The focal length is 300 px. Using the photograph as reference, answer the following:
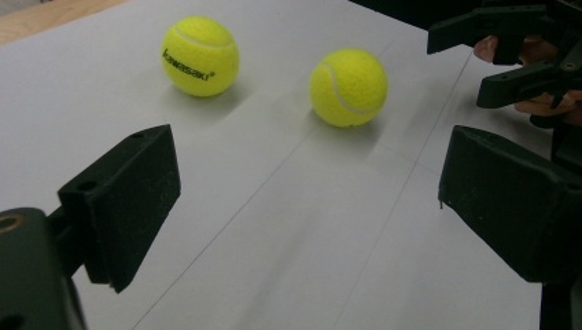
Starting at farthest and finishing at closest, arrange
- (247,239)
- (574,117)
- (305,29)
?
(305,29)
(574,117)
(247,239)

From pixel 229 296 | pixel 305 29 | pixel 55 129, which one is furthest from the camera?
pixel 305 29

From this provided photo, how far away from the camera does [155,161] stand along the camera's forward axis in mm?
82

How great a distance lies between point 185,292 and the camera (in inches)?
6.70

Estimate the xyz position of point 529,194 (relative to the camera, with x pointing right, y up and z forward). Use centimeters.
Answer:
(5.3, -0.7, 6.5)

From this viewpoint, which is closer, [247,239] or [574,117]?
[247,239]

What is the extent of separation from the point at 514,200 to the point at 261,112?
0.229 metres

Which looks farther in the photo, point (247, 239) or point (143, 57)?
point (143, 57)

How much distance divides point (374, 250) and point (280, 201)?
0.240ft

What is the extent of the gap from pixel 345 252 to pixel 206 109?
0.171 m

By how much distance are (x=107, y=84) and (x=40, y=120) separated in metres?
0.062

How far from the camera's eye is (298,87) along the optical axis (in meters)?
0.307

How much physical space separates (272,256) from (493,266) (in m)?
0.155

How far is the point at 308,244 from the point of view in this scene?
0.654 ft

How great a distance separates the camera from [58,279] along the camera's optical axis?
46mm

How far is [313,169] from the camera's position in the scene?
241 mm

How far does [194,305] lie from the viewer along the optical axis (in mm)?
166

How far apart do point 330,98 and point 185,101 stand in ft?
0.433

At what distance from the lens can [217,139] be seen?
24.7 centimetres

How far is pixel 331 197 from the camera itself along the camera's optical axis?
225 millimetres

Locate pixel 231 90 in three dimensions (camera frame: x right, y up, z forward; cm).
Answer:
(-5.7, 7.3, 29.0)

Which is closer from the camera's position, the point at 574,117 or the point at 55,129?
the point at 55,129

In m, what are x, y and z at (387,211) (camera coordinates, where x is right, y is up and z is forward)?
(0.074, -0.035, 0.224)
